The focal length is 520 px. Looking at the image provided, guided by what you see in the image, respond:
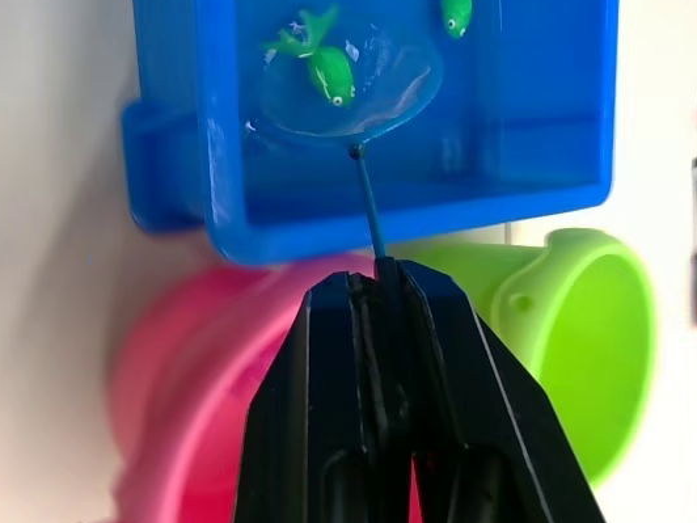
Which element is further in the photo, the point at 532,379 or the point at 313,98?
the point at 313,98

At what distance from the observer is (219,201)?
13.1 cm

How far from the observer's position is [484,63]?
268 mm

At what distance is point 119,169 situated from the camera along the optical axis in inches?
7.34

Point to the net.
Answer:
(349, 95)

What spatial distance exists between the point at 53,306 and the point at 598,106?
246 mm

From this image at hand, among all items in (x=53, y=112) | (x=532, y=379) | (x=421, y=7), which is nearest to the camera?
(x=532, y=379)

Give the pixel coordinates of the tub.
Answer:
[174, 180]

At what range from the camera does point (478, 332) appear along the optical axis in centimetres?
6.7

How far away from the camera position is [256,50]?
19.3 centimetres

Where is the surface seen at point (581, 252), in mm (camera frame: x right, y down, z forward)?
(95, -4, 210)

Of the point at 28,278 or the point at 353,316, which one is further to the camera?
the point at 28,278

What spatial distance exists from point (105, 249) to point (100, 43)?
7.4cm

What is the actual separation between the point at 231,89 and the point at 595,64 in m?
0.18

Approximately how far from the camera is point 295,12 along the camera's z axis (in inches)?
7.84

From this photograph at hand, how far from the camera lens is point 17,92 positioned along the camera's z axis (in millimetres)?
168

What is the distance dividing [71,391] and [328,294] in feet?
0.51

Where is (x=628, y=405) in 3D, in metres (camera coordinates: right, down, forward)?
(0.135, 0.069, 0.249)

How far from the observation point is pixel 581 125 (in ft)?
0.80
